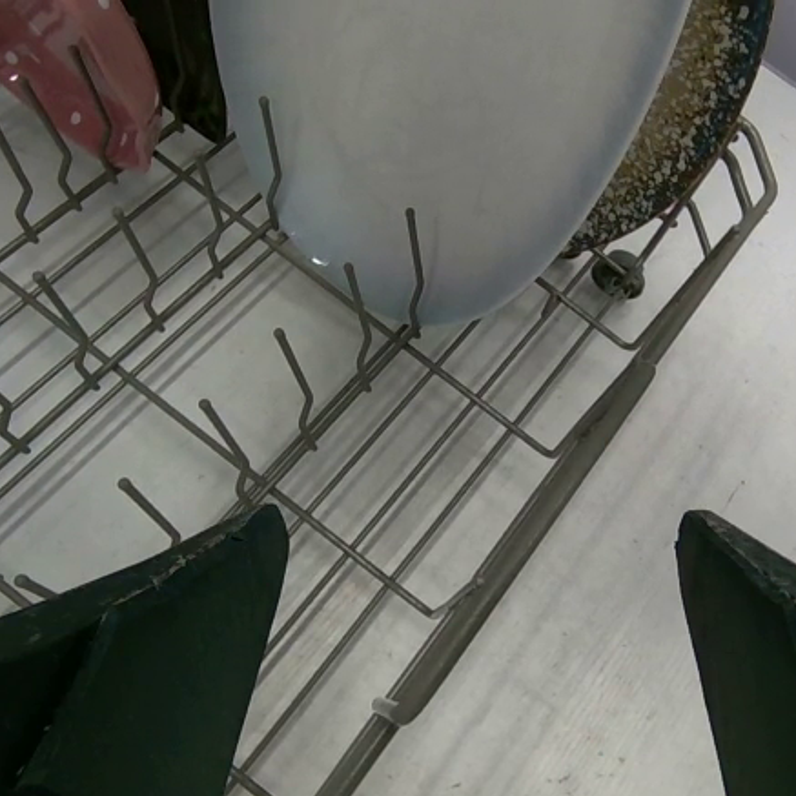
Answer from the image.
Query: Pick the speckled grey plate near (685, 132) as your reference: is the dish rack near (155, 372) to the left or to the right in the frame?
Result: left
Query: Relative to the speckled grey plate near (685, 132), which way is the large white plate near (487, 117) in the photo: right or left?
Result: left
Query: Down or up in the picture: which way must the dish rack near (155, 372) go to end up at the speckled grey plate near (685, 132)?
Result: up
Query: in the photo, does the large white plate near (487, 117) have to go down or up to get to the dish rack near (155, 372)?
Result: down
